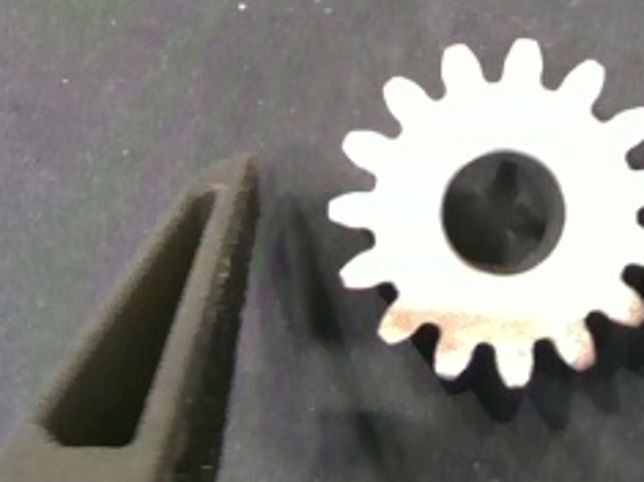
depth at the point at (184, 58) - 5.4 in
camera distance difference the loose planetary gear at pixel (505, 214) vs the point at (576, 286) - 1.1 in
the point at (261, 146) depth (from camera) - 5.4 in
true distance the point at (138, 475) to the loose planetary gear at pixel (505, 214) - 2.9 in
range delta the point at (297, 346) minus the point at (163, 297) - 1.5 in
